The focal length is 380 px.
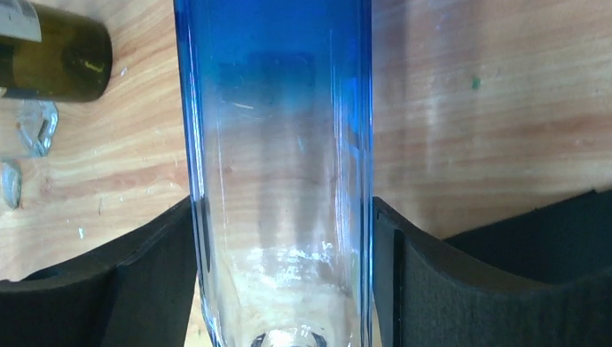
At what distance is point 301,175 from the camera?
0.381 ft

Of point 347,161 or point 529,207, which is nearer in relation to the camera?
point 347,161

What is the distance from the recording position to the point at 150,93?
0.918ft

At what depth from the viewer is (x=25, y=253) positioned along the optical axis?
436 mm

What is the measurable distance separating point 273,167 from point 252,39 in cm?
3.8

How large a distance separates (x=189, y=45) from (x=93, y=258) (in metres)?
0.062

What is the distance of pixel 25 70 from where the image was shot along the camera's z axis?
0.852 ft

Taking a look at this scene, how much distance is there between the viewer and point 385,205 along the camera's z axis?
131 mm

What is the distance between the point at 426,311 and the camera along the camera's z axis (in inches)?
3.14

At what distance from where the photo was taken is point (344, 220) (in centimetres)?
12.1

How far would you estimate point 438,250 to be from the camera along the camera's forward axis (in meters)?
0.092

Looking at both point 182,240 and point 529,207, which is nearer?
point 182,240

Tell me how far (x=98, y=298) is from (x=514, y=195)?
0.466ft

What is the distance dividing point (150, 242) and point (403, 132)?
117mm

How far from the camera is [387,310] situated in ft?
0.379

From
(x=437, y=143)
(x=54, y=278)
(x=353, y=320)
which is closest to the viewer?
(x=54, y=278)

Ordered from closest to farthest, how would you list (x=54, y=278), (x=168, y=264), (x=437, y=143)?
(x=54, y=278) < (x=168, y=264) < (x=437, y=143)

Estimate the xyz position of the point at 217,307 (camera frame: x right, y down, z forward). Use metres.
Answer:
(-0.028, 0.043, 0.123)

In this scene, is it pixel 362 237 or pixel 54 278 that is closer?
pixel 54 278

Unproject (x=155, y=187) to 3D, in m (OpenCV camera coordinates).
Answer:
(-0.112, 0.010, 0.282)

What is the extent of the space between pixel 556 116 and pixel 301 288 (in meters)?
0.110

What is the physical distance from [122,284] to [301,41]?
0.077m

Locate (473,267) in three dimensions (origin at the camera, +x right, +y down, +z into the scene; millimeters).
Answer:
(35, 20, 81)
